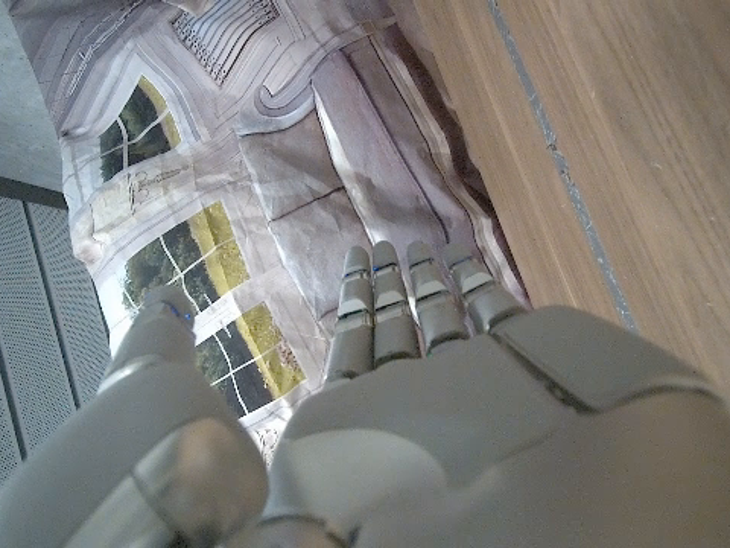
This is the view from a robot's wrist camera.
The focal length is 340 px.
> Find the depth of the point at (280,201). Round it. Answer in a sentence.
Relative to the camera, the point at (280,201) sits at a depth of 61 cm.
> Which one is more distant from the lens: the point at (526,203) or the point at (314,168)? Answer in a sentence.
Of the point at (526,203) and the point at (314,168), the more remote from the camera is the point at (314,168).
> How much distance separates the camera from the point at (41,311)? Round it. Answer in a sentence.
Seen from the camera, the point at (41,311) lies at a depth of 123 cm.
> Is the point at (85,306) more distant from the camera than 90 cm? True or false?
true
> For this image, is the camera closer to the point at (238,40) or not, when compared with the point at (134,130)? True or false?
true
